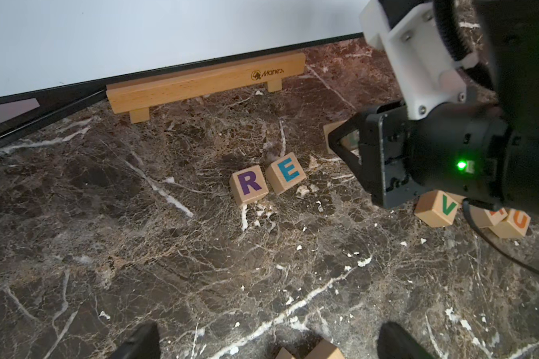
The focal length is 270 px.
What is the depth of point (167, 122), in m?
0.290
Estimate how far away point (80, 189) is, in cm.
25.4
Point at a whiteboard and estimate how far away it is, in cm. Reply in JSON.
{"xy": [6, 22], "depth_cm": 18.0}
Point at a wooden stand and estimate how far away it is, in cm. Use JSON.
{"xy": [134, 95], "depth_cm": 23.0}
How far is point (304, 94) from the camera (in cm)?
34.0
